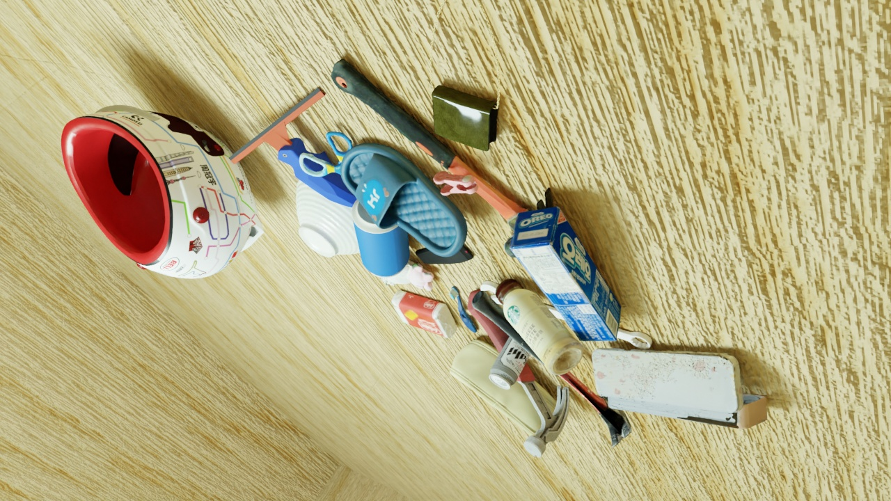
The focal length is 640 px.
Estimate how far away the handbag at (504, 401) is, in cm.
121.0
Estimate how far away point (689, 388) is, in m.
0.84
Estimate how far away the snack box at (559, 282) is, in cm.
78.9
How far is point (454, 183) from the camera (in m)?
0.76
